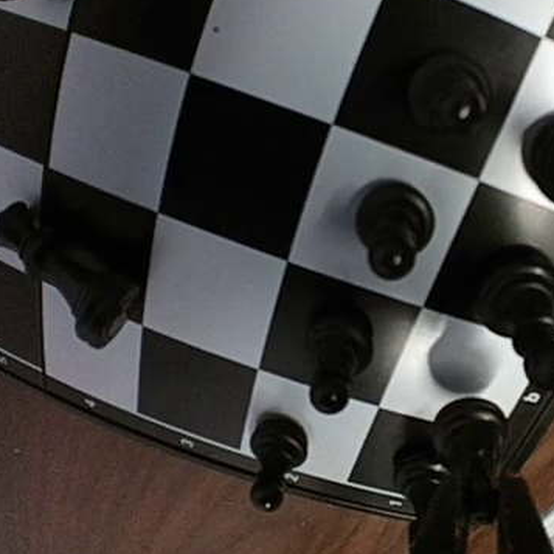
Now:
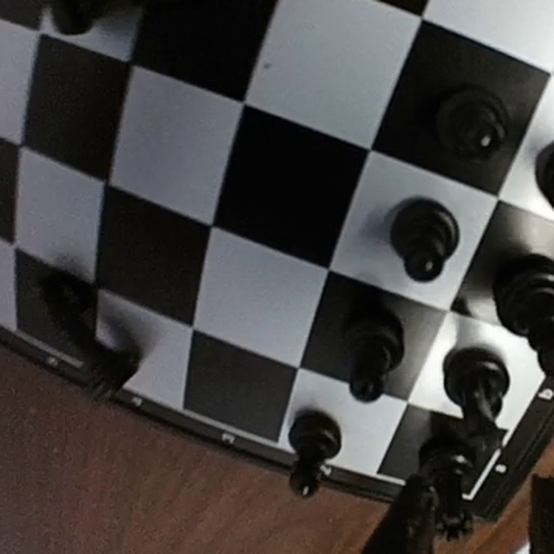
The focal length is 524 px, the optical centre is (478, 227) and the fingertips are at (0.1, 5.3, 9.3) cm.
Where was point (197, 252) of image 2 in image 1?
[144, 242]
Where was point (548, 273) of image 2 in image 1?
[536, 266]
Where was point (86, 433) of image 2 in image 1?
[44, 434]
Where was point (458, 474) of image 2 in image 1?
[435, 483]
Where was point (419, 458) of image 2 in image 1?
[393, 465]
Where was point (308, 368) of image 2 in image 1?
[268, 370]
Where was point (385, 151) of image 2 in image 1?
[349, 126]
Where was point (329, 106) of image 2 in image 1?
[286, 75]
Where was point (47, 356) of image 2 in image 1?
out of view
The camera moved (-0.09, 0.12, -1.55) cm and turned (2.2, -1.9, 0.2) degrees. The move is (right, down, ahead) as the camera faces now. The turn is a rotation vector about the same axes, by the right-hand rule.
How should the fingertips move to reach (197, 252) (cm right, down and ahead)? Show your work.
Match in image 1: (144, 242)
Lens distortion: too large to triangulate
Depth by eye ~ 11.9 cm
Right of the camera ~ -7.1 cm
Down from the camera ~ 0.6 cm
Offset = (right, down, depth) - fingertips = (-7.1, 0.6, 11.9) - (0.1, 5.3, 9.3) = (-7.2, -4.7, 2.6) cm
Between the fingers? no
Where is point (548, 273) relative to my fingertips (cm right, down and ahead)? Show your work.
Match in image 1: (536, 266)
Lens distortion: small
Corrected for the turn = (536, 266) rotated by (-2.2, 1.9, -0.2) degrees = (554, 286)
Shift in y = 286 - 273 = 13 px
Pixels from centre = 286 - 227 = 59 px
Depth = (focal length * move down - pixels from centre * move ahead) / shift = (524 * 0.12 - 59 * (-1.55)) / 13 = (62.88 - (-91.45)) / 13 = 154.33 / 13 = 11.9 cm
Right of the camera = (x - centre x) * depth / focal length = (548 - 478) * 11.9 / 524 = 1.6 cm
Down from the camera = (y - centre y) * depth / focal length = (273 - 227) * 11.9 / 524 = 1.0 cm
Offset = (right, down, depth) - fingertips = (1.6, 1.0, 11.9) - (0.1, 5.3, 9.3) = (1.5, -4.3, 2.6) cm
Between the fingers? no
